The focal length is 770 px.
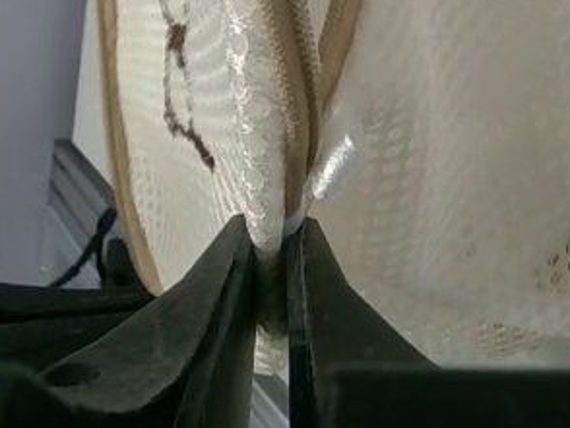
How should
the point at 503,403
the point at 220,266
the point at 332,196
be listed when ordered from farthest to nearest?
the point at 332,196 → the point at 220,266 → the point at 503,403

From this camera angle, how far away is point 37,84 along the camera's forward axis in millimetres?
743

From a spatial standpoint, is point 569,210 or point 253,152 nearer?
point 253,152

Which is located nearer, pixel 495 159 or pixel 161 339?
pixel 161 339

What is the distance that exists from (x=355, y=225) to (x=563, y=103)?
5.0 cm

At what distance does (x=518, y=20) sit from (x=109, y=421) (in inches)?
4.93

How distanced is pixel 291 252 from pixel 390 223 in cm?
3.3

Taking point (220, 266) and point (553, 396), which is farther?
point (220, 266)

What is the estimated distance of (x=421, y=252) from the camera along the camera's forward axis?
0.154 meters

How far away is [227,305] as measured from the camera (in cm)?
10.0

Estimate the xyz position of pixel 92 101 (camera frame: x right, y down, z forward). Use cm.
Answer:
(-17.5, -10.3, 69.1)

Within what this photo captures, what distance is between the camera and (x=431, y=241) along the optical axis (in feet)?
0.504

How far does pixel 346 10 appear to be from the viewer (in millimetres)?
135

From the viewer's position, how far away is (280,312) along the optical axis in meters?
0.096

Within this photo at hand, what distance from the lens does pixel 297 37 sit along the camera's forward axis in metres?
0.116

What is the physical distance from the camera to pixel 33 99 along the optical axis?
74.8 centimetres

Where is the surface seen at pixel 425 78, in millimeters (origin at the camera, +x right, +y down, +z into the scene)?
(27, -26, 143)

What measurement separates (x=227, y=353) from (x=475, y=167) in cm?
8.5

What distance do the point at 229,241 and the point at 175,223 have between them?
6.4 cm

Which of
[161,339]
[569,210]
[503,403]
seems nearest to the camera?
[503,403]

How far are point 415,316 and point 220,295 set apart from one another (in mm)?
74

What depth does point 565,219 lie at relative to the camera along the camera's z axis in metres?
0.161

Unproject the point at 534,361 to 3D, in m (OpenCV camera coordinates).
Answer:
(0.091, 0.053, 0.280)
